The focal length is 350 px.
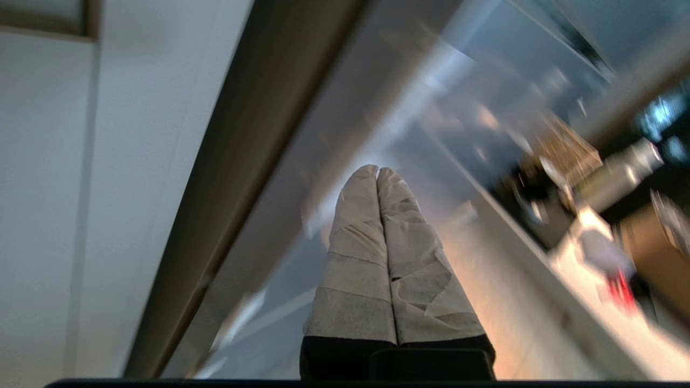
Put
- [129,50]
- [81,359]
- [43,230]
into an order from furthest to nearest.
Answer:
[81,359] > [43,230] > [129,50]

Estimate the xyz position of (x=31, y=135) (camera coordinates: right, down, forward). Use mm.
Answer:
(-195, -38, 213)

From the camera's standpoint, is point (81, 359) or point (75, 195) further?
point (81, 359)

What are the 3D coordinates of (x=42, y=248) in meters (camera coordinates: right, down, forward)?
(-0.251, 0.042, 0.284)

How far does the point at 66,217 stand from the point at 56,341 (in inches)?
8.94

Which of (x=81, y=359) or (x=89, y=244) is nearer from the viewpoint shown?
(x=89, y=244)

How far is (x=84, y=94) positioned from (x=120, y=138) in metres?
0.034

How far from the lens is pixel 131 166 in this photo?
0.245 metres

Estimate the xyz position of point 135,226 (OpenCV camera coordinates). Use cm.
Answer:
(-17.7, 2.4, 28.9)

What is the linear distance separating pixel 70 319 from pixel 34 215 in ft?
0.557

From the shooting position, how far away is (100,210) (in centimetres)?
26.7

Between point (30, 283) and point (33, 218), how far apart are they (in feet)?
0.313

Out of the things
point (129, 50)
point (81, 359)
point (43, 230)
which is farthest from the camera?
point (81, 359)

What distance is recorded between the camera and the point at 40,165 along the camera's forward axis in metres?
0.229

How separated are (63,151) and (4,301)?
0.695 feet

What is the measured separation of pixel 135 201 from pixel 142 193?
1.1 cm

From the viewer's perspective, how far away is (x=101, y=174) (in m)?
0.245

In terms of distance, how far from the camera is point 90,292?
339 millimetres

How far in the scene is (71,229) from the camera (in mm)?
275

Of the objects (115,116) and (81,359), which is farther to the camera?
(81,359)

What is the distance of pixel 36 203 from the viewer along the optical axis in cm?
25.1

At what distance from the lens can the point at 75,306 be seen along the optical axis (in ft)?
1.148

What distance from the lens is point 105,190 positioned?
0.255 m
